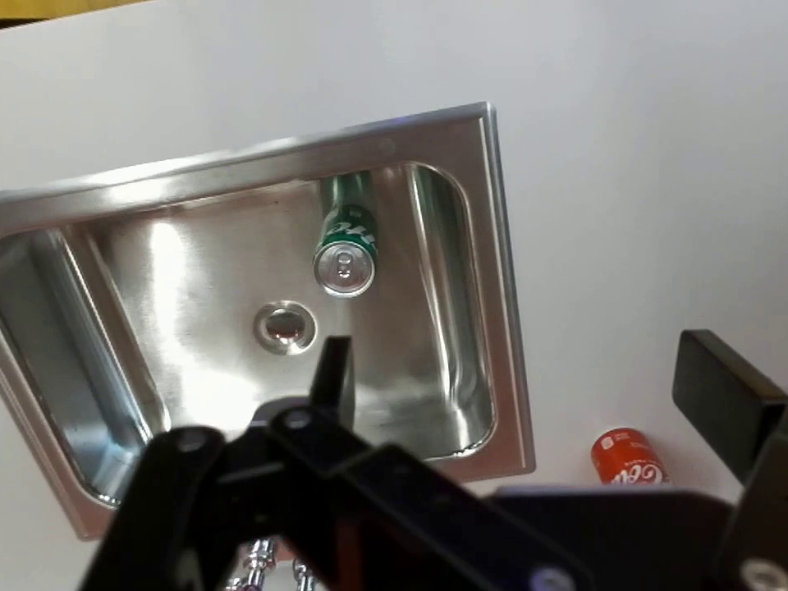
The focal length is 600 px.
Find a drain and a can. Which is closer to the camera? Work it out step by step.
Drain: at (285, 325), depth ≈ 64.5 cm
Can: at (628, 465), depth ≈ 57.2 cm
Depths: 57.2 < 64.5
Closer to the camera: can
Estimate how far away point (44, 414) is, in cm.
56.3
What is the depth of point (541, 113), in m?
0.46
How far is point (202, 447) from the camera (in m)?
0.11
